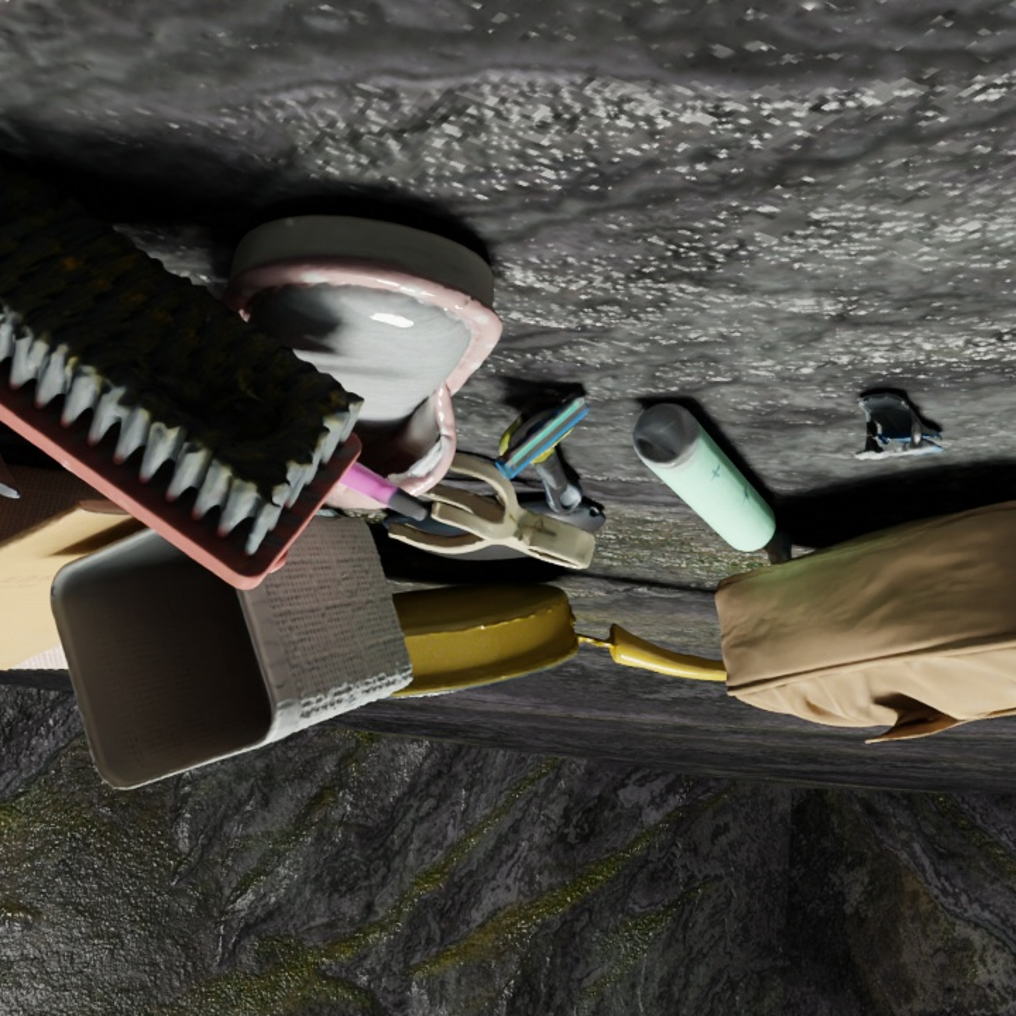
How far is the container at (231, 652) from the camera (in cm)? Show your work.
Endpoints: (71, 682), (386, 581)
Real size: about 13.5 cm
Apparent size = sqrt((386 - 71)^2 + (682 - 581)^2) = 331 px
Focal length: about 1290 px
Distance = focal length * real size / apparent size = 1290 * 13.5 / 331 = 52.6 cm
